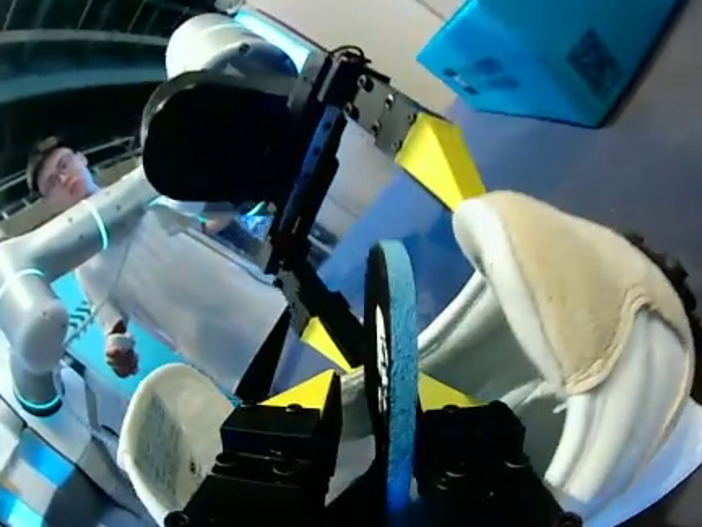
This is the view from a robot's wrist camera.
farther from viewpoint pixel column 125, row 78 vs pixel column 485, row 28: pixel column 125, row 78
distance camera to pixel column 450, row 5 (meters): 1.59
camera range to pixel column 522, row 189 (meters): 0.28
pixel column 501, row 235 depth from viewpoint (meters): 0.07
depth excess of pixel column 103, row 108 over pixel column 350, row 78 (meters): 3.94
